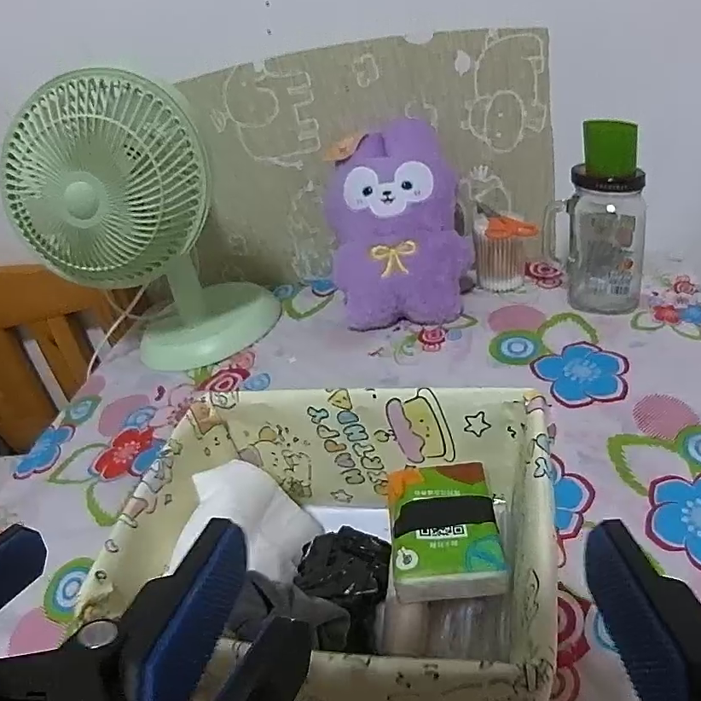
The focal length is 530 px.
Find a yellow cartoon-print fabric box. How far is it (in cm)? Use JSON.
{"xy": [367, 418], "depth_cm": 28.0}
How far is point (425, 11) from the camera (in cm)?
45.4
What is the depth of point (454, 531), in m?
0.24
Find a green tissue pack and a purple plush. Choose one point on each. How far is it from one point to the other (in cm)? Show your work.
Green tissue pack: pixel (444, 529), depth: about 23.8 cm
Purple plush: pixel (397, 230), depth: about 48.7 cm
Gap in the image plane: about 21.8 cm
Depth gap = 48.7 - 23.8 = 24.9 cm
Distance = sqrt(gap in the image plane^2 + depth gap^2) = sqrt(21.8^2 + 24.9^2) = 33.1 cm
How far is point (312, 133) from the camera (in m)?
0.54
